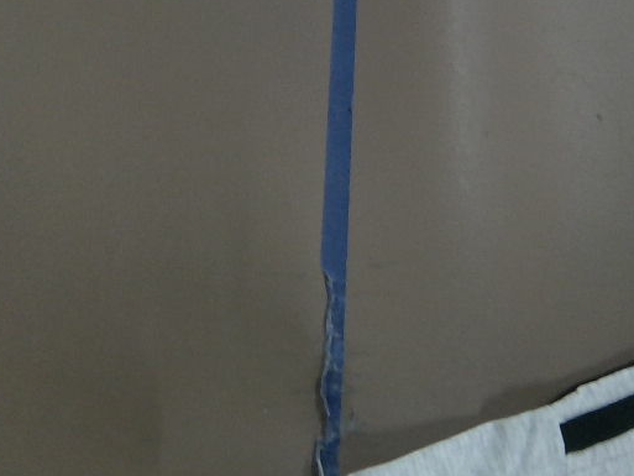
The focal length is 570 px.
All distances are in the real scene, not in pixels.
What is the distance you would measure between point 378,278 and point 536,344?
0.069 metres

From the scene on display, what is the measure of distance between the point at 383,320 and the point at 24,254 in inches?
5.00

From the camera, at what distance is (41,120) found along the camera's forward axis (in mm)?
209

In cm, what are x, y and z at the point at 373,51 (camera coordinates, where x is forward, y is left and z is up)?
(24.2, -2.4, 7.9)

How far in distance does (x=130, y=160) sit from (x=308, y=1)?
0.330ft

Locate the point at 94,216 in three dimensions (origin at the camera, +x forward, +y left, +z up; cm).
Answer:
(20.4, 7.8, 0.7)

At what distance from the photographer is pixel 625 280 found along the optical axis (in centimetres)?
24.0

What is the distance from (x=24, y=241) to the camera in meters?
0.198

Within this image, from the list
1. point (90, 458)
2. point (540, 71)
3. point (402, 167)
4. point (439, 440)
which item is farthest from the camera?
point (540, 71)

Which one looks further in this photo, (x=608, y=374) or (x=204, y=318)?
(x=608, y=374)

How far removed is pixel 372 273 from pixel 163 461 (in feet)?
0.316

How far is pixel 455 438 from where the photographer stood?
20.5 cm

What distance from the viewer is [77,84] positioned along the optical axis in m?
0.214

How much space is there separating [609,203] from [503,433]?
4.41 inches

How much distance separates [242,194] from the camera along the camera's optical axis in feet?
0.710

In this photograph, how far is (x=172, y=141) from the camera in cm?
21.6

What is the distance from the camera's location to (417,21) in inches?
9.81

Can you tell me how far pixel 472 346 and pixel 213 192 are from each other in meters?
0.115

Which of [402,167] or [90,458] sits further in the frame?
[402,167]

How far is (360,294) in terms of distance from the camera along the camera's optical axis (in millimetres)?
216

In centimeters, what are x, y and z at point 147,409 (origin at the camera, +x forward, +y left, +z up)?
(19.3, 5.5, -5.6)

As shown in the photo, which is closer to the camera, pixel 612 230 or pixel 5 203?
pixel 5 203

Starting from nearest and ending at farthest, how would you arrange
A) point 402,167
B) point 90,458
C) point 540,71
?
point 90,458 < point 402,167 < point 540,71
